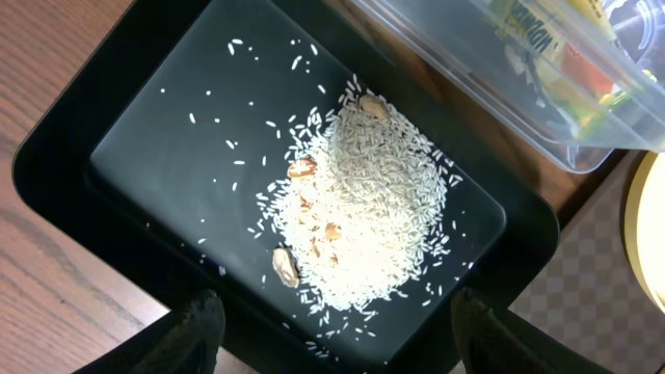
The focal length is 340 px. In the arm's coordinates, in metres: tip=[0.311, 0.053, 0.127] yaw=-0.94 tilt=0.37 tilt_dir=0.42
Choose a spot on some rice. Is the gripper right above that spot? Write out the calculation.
Rice: pixel (363, 217)
Going straight down, the gripper lands at: (317, 220)
Offset right in the image ≈ 0.030 m
Offset up in the image ≈ 0.003 m
Image right, in the arm's axes = (cos(yaw), sin(yaw)) = (cos(-0.94), sin(-0.94)) = (0.590, -0.808)
Image up, in the arm's axes = (-sin(yaw), cos(yaw)) = (0.808, 0.590)
Move = offset right * image right + offset up * image up = 0.030 * (0.590, -0.808) + 0.003 * (0.808, 0.590) = (0.020, -0.022) m
Goal = tip + move = (0.311, 0.053) + (0.020, -0.022) = (0.331, 0.031) m
Distance to move = sqrt(0.020^2 + (-0.022)^2) = 0.030 m
Lined up (within 0.02 m)? 0.030 >= 0.02, so no
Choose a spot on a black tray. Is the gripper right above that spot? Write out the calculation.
Black tray: pixel (136, 135)
Going straight down, the gripper lands at: (317, 220)
Offset right in the image ≈ -0.117 m
Offset up in the image ≈ 0.055 m
Image right, in the arm's axes = (cos(yaw), sin(yaw)) = (cos(-0.94), sin(-0.94)) = (0.590, -0.808)
Image up, in the arm's axes = (-sin(yaw), cos(yaw)) = (0.808, 0.590)
Move = offset right * image right + offset up * image up = -0.117 * (0.590, -0.808) + 0.055 * (0.808, 0.590) = (-0.025, 0.127) m
Goal = tip + move = (0.311, 0.053) + (-0.025, 0.127) = (0.286, 0.180) m
Distance to move = sqrt((-0.025)^2 + 0.127^2) = 0.129 m
Lined up (within 0.02 m)? 0.129 >= 0.02, so no
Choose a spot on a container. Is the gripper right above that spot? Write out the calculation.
Container: pixel (456, 62)
Going straight down, the gripper lands at: (317, 220)
Offset right in the image ≈ 0.089 m
Offset up in the image ≈ 0.105 m
Image right, in the arm's axes = (cos(yaw), sin(yaw)) = (cos(-0.94), sin(-0.94)) = (0.590, -0.808)
Image up, in the arm's axes = (-sin(yaw), cos(yaw)) = (0.808, 0.590)
Move = offset right * image right + offset up * image up = 0.089 * (0.590, -0.808) + 0.105 * (0.808, 0.590) = (0.137, -0.010) m
Goal = tip + move = (0.311, 0.053) + (0.137, -0.010) = (0.448, 0.043) m
Distance to move = sqrt(0.137^2 + (-0.010)^2) = 0.137 m
Lined up (within 0.02 m)? 0.137 >= 0.02, so no
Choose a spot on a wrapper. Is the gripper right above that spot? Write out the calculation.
Wrapper: pixel (557, 52)
Going straight down, the gripper lands at: (317, 220)
Offset right in the image ≈ 0.113 m
Offset up in the image ≈ 0.094 m
Image right, in the arm's axes = (cos(yaw), sin(yaw)) = (cos(-0.94), sin(-0.94)) = (0.590, -0.808)
Image up, in the arm's axes = (-sin(yaw), cos(yaw)) = (0.808, 0.590)
Move = offset right * image right + offset up * image up = 0.113 * (0.590, -0.808) + 0.094 * (0.808, 0.590) = (0.143, -0.036) m
Goal = tip + move = (0.311, 0.053) + (0.143, -0.036) = (0.454, 0.017) m
Distance to move = sqrt(0.143^2 + (-0.036)^2) = 0.147 m
Lined up (within 0.02 m)? 0.147 >= 0.02, so no
